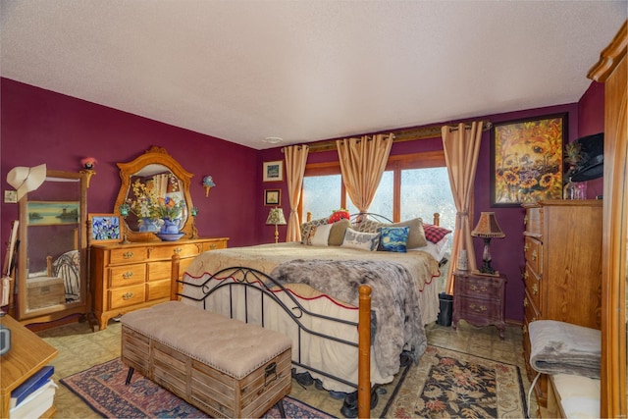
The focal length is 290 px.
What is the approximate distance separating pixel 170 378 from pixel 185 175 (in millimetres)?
3328

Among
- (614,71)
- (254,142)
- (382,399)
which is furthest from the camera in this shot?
(254,142)

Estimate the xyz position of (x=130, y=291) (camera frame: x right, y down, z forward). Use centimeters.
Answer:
(-216, 97, 340)

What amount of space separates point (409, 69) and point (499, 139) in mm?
1919

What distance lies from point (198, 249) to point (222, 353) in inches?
114

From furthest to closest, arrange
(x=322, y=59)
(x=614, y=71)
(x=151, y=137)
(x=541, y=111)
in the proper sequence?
(x=151, y=137) → (x=541, y=111) → (x=322, y=59) → (x=614, y=71)

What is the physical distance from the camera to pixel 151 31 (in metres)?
2.07

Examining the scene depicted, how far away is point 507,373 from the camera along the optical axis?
2.33 metres

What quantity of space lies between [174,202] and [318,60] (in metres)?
3.07

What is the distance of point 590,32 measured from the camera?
6.59 feet

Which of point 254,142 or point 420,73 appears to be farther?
point 254,142

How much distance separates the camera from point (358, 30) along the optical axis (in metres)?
2.01

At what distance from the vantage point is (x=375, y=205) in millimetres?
4602

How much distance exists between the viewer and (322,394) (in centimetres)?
207

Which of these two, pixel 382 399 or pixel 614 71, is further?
pixel 382 399

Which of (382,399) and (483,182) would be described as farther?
(483,182)

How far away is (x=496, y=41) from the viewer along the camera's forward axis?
211cm

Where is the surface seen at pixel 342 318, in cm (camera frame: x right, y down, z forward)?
(19, 72, 192)

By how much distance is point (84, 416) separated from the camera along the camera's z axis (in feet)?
5.95

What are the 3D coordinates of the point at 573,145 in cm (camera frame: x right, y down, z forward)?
(199, -49, 222)

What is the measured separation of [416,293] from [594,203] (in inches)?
52.3

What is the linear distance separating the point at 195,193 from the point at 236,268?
274 cm

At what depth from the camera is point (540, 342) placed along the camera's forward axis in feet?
5.03
